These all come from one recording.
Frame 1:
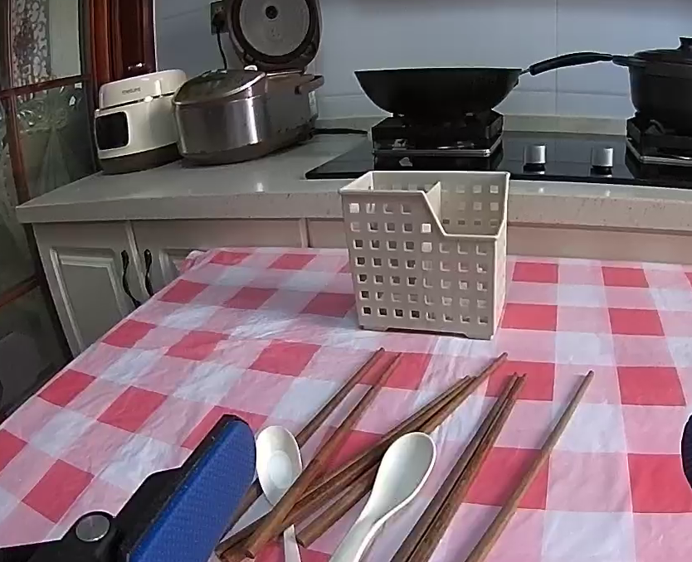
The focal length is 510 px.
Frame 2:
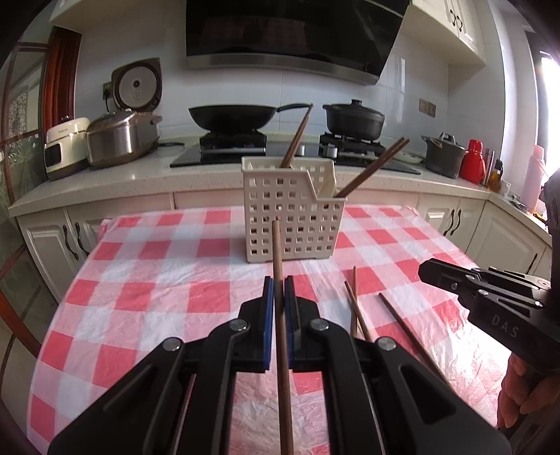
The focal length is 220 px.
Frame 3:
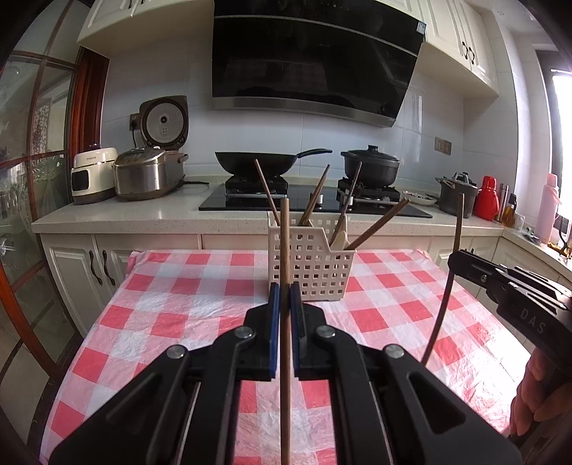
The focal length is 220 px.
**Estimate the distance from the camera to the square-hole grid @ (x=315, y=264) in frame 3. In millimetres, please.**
361

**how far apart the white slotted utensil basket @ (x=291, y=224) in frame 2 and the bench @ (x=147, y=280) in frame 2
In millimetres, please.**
232

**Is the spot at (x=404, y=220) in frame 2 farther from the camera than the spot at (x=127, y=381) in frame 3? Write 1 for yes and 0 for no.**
1

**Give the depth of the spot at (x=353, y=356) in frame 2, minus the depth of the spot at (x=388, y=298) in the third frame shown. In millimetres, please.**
-345

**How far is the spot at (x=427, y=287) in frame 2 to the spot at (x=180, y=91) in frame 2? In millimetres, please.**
1135

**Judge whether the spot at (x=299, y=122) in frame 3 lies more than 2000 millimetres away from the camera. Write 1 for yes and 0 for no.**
0

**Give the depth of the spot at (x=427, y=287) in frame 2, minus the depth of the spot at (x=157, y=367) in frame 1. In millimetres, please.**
-221

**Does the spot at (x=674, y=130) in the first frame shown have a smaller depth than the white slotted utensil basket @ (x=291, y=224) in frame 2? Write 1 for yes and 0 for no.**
0

